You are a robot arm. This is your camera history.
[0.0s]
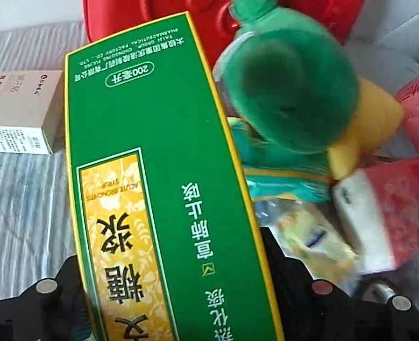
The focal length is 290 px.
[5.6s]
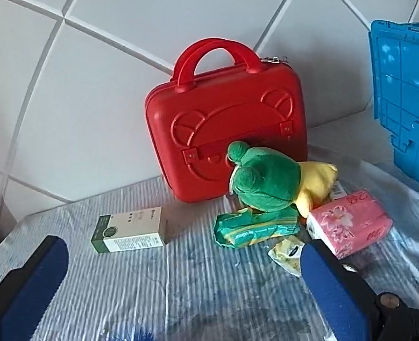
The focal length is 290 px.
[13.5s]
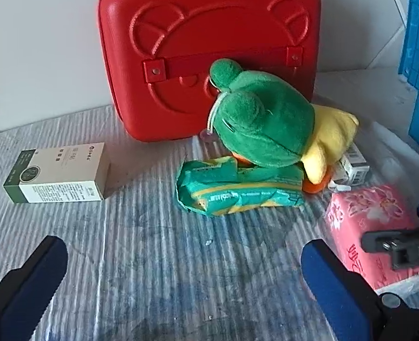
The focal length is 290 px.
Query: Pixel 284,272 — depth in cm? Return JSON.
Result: {"result_cm": 26.5}
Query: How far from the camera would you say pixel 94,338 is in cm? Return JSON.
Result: {"result_cm": 21.2}
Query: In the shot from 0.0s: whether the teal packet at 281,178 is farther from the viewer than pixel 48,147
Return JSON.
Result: {"result": false}
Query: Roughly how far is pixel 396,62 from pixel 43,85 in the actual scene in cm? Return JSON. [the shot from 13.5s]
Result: {"result_cm": 90.2}
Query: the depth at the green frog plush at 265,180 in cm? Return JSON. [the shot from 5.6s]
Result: {"result_cm": 42.0}
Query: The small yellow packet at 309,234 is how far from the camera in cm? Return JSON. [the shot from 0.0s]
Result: {"result_cm": 23.6}
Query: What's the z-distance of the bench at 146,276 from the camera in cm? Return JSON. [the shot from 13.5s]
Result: {"result_cm": 26.3}
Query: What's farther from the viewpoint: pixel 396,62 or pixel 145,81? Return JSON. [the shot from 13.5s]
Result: {"result": "pixel 396,62"}
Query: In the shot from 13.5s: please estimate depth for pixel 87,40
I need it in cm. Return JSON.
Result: {"result_cm": 42.6}
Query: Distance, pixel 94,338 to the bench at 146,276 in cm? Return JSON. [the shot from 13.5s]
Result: {"result_cm": 8.0}
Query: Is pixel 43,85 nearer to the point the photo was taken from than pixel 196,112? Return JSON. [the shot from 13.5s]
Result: {"result": false}
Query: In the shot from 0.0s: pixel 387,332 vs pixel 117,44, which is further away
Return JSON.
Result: {"result": "pixel 117,44"}
